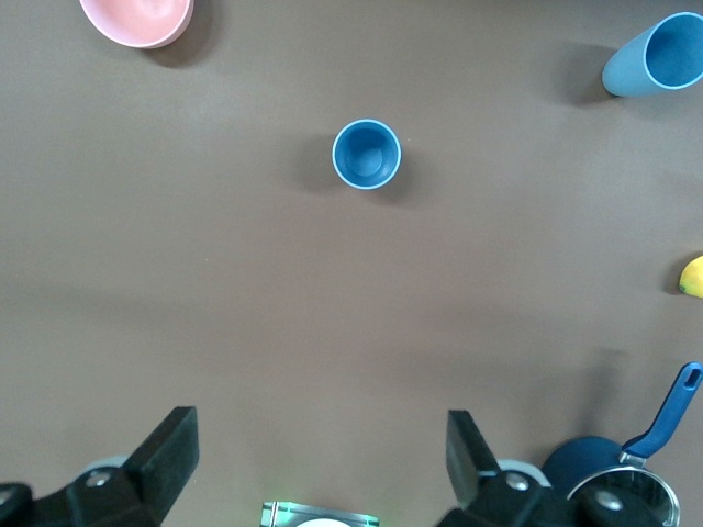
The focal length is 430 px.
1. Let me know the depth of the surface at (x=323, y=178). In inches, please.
23.6 inches
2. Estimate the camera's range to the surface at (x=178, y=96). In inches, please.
22.7 inches
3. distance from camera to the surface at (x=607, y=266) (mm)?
621 millimeters
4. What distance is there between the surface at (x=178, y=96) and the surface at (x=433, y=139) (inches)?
13.9 inches
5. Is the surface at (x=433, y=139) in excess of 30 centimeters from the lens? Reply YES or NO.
YES
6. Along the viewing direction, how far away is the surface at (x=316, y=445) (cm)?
68.6 centimeters
